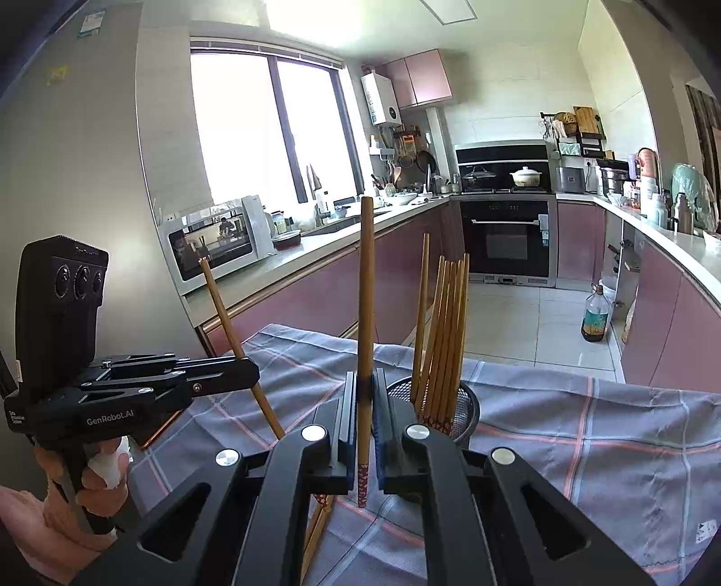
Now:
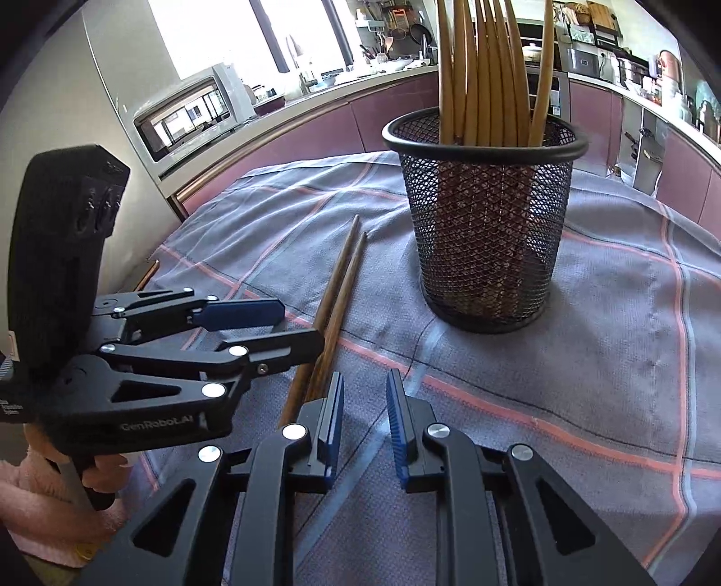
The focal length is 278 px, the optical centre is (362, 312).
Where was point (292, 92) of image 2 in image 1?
[307, 223]
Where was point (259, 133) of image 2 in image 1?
[278, 279]
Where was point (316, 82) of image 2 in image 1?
[329, 214]
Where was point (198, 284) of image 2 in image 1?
[236, 437]
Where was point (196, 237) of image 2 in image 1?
hidden
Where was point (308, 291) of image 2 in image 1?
hidden
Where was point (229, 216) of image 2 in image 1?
hidden
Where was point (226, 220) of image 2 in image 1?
hidden
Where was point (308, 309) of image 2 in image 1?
hidden
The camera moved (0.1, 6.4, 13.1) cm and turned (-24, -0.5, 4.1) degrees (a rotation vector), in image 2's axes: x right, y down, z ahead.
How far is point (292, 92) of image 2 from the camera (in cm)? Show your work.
Same point in image 1: (307, 223)
Lens distortion: too large to triangulate
Estimated depth ≈ 109.3 cm
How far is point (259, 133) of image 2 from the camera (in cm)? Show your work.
Same point in image 1: (278, 279)
Lens distortion: too large to triangulate
Estimated depth ≈ 59.7 cm
